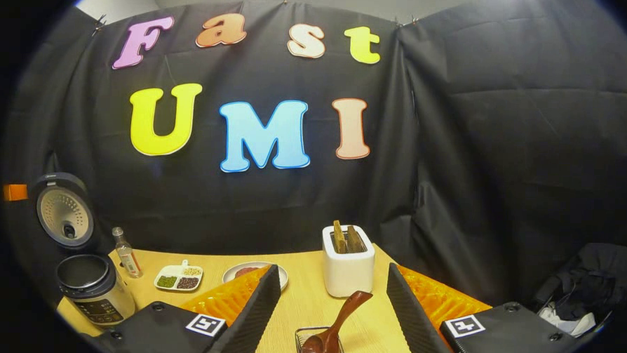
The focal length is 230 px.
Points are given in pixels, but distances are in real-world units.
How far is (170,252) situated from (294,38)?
124.3cm

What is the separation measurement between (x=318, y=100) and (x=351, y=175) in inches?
16.52

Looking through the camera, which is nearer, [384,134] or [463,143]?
[463,143]

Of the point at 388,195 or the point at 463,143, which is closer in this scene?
the point at 463,143

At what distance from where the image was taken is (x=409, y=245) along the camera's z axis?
0.977 m

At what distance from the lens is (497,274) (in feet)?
2.027

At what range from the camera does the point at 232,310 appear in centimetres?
8.5

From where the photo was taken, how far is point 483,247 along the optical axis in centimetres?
70.7

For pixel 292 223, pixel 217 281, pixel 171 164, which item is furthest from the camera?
pixel 292 223

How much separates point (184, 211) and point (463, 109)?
1.274 metres

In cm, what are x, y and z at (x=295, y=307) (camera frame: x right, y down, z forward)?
(-5.6, 38.6, 49.7)

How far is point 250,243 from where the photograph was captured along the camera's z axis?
2.958 feet

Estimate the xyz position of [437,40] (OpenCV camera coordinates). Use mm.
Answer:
(627, -816, 844)

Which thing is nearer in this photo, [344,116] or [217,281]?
[217,281]

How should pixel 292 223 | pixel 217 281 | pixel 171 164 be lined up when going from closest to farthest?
pixel 217 281, pixel 171 164, pixel 292 223

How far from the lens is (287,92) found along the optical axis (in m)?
0.918

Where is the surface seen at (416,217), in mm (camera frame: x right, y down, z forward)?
(490, 228, 988)

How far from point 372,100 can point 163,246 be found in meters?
1.249

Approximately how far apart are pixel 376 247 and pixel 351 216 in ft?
0.795

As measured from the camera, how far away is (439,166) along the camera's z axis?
0.935 meters

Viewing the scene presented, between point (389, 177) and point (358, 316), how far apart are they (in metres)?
0.752

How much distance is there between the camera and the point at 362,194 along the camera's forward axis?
104.7 centimetres

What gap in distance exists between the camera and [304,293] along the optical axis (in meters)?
0.562
